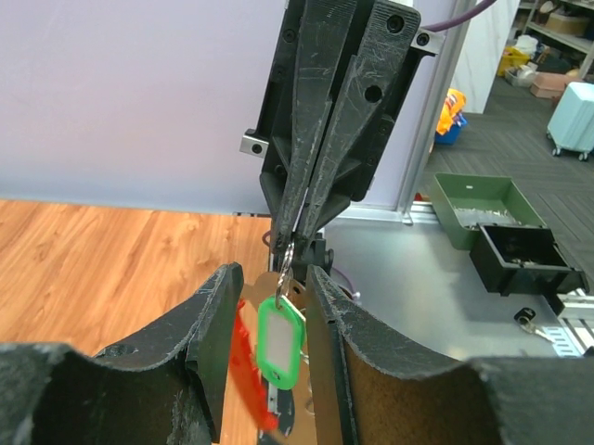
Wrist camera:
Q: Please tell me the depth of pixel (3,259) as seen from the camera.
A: about 69.6 cm
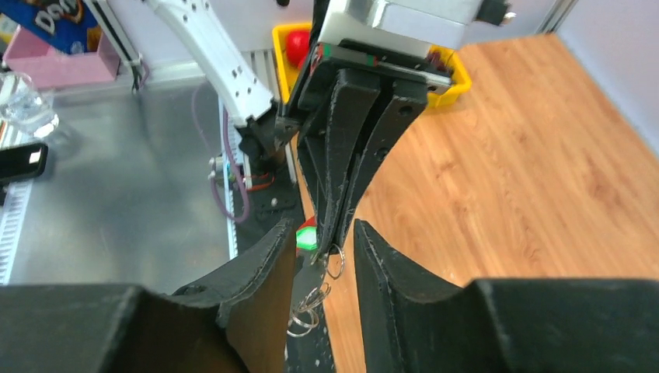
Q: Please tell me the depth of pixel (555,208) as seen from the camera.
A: about 59.4 cm
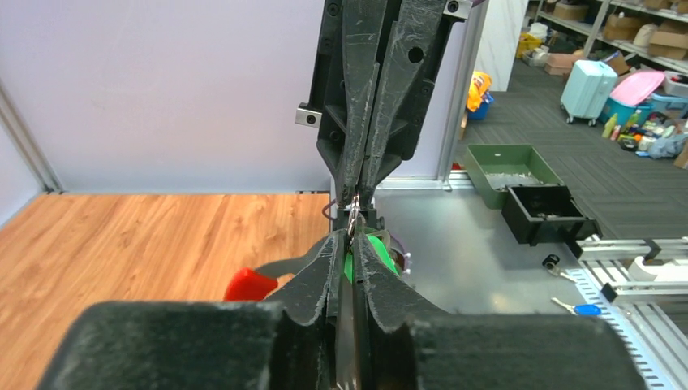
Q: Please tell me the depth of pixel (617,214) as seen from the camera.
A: about 220.2 cm
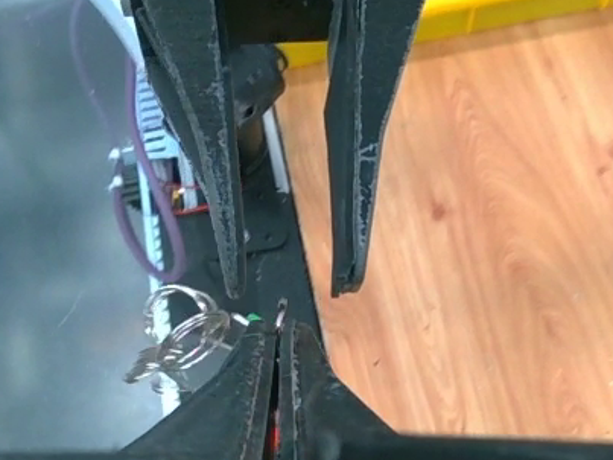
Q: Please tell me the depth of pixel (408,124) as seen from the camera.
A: about 58.7 cm
